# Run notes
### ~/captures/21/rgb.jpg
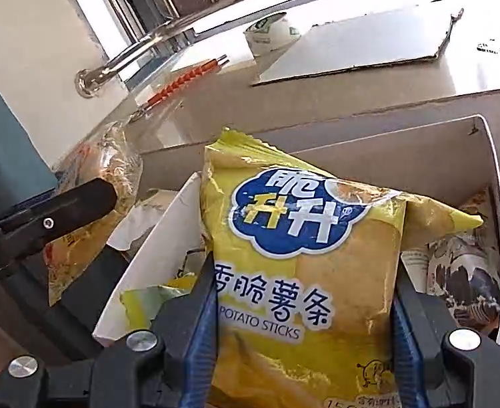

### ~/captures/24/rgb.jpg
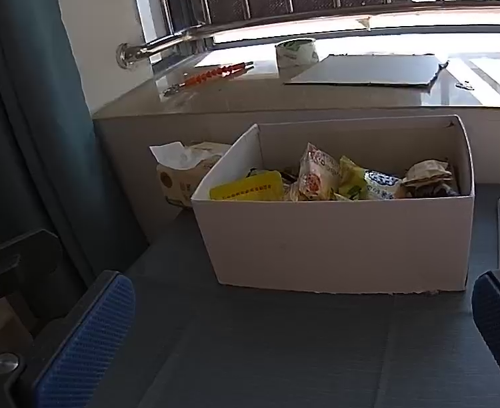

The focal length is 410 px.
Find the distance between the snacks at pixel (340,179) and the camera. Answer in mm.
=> 492 mm
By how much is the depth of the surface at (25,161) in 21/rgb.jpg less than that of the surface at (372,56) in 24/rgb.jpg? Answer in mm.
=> 160 mm
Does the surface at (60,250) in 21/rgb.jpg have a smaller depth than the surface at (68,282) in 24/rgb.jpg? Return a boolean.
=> true
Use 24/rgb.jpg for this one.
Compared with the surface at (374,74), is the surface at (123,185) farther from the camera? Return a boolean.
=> true
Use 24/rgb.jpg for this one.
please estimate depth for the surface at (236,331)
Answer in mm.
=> 424 mm
